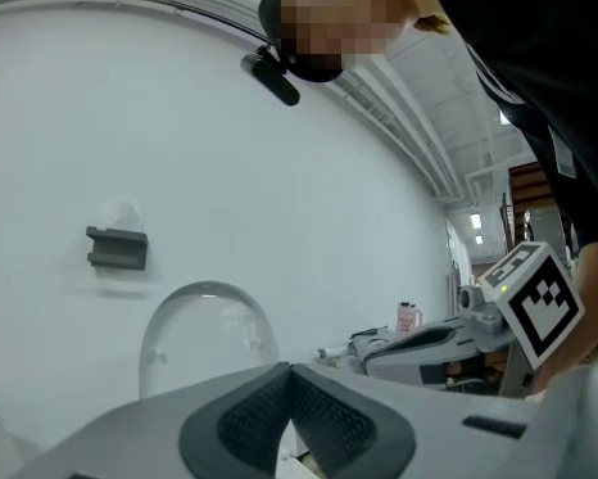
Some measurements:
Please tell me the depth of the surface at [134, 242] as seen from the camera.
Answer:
roughly 46.0 cm
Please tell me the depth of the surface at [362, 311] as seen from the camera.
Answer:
roughly 108.7 cm
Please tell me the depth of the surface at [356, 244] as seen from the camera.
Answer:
roughly 120.5 cm
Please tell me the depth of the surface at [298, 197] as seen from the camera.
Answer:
roughly 99.6 cm
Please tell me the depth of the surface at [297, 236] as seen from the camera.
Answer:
roughly 92.2 cm
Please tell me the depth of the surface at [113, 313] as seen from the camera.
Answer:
roughly 40.5 cm
